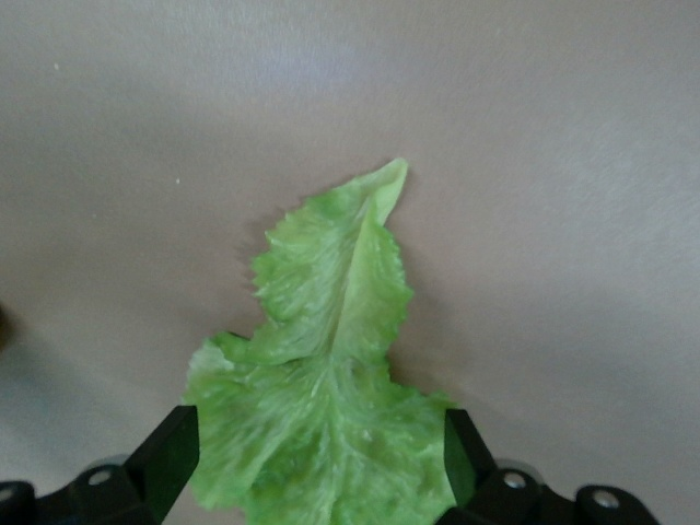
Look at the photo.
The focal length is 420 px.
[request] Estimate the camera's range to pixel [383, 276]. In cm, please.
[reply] 15.1 cm
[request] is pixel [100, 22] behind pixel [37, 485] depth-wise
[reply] No
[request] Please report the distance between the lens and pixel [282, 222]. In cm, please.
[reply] 16.0 cm
